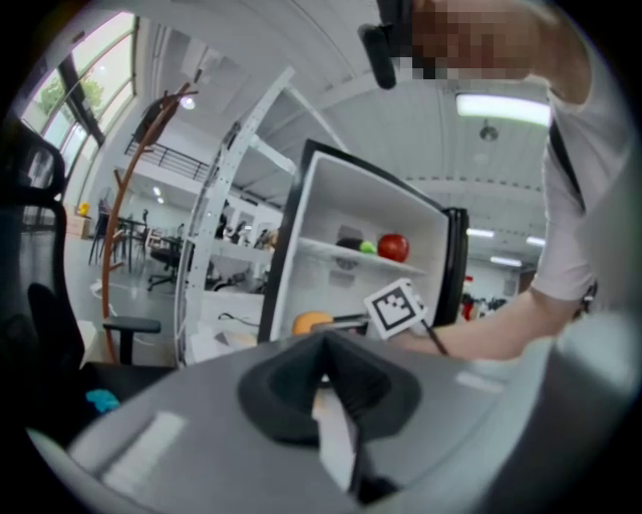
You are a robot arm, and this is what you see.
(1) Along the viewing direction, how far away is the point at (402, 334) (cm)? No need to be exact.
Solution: In camera coordinates, the point at (402, 334) has a depth of 21 cm.
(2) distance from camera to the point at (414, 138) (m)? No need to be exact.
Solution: From the lens, the point at (414, 138) is about 1.47 m away.
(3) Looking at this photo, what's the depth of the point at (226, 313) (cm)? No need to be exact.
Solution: The distance from the camera to the point at (226, 313) is 57 cm.
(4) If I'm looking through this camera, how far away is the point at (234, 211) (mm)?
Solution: Along the camera's viewing axis, the point at (234, 211) is 4226 mm out.
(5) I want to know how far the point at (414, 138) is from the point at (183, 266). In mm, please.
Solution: From the point at (414, 138) to the point at (183, 266) it is 2691 mm.
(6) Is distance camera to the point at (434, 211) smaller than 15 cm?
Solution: No
